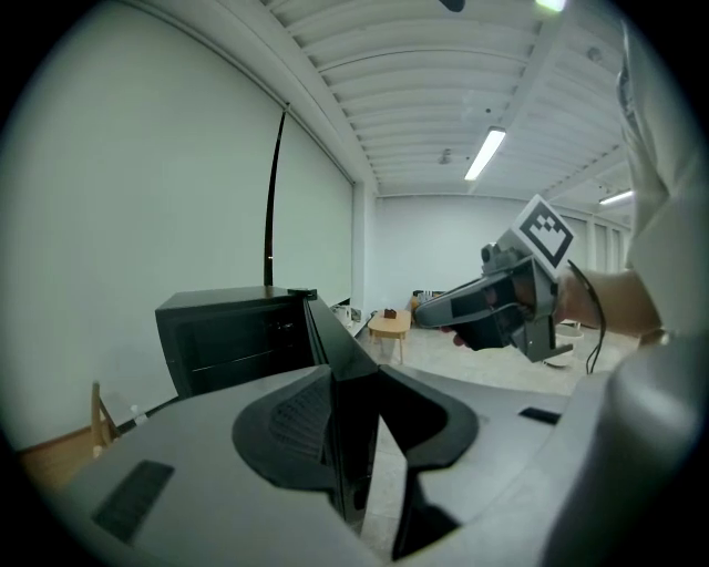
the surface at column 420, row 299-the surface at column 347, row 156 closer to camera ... The surface at column 347, row 156.
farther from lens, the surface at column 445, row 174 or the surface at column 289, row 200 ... The surface at column 445, row 174.
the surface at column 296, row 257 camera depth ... 1.45 m.
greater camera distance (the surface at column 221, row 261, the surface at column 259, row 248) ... The surface at column 259, row 248.
